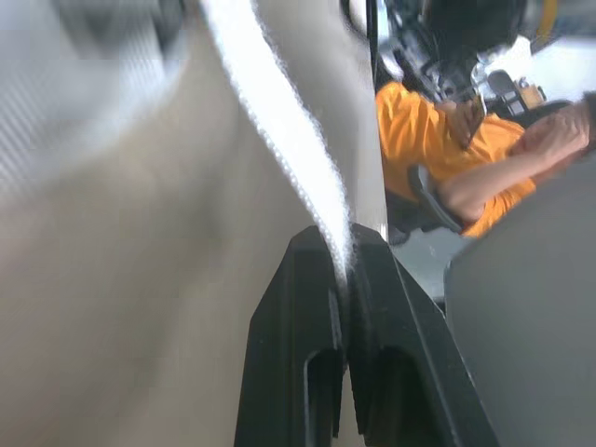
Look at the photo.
Estimate, in the real 3D scene, the distance from pixel column 214, row 193 to pixel column 10, row 167.
a. 65 millimetres b. 34 millimetres c. 18 millimetres
=> a. 65 millimetres
What's the camera's distance to pixel column 10, row 167?
a. 97 millimetres b. 516 millimetres c. 170 millimetres d. 296 millimetres
=> a. 97 millimetres
the depth at pixel column 170, row 202?
a. 69 millimetres b. 128 millimetres
=> b. 128 millimetres
Say the depth of pixel column 214, row 193.
a. 145 millimetres b. 208 millimetres
=> a. 145 millimetres
Verify: pixel column 344, row 251 has smaller depth from the camera than pixel column 559, row 125.
a. Yes b. No
=> a. Yes
I need to know which of pixel column 430, row 331 and pixel column 226, row 217 is farther from the camera.
a. pixel column 430, row 331 b. pixel column 226, row 217
=> b. pixel column 226, row 217
